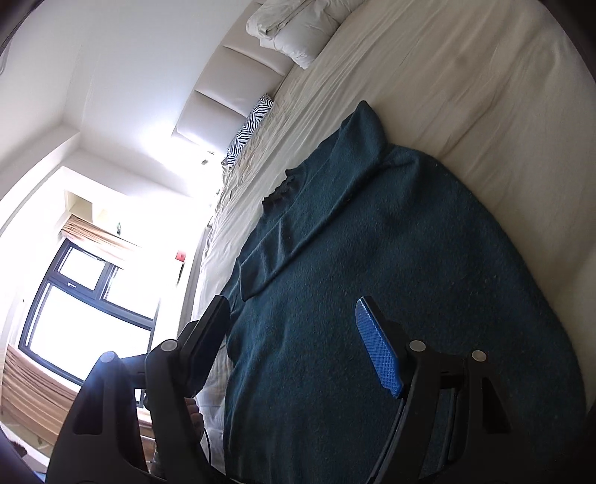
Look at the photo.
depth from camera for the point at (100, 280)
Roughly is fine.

2.0 metres

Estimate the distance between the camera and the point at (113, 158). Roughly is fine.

1.9 metres

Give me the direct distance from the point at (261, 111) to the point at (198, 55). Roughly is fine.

0.9 metres

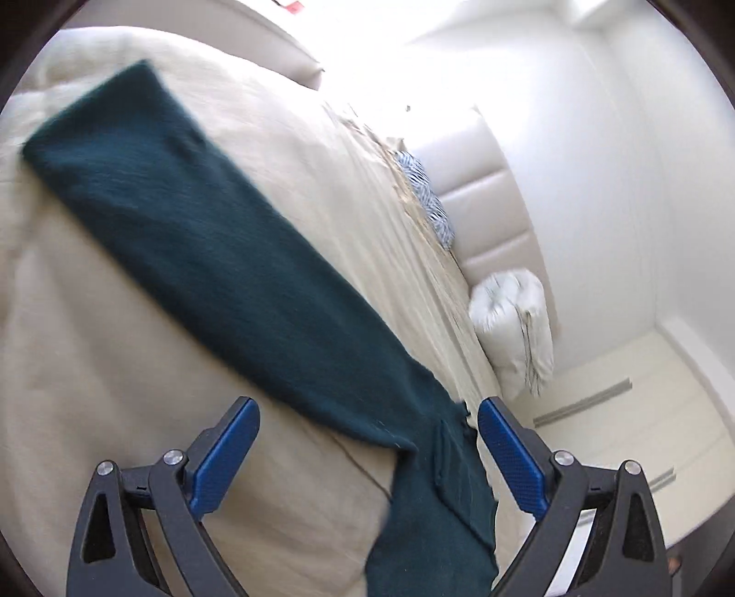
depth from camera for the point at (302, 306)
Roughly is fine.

0.2 metres

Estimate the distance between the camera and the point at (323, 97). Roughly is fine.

0.5 metres

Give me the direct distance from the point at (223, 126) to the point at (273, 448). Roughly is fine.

0.2 metres

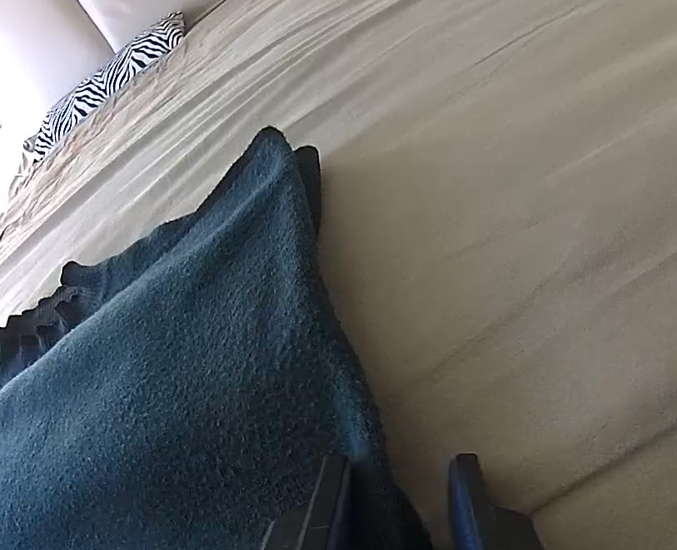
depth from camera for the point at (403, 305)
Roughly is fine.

0.2 metres

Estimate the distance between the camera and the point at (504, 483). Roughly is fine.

0.1 metres

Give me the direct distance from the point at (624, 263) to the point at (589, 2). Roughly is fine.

0.2 metres

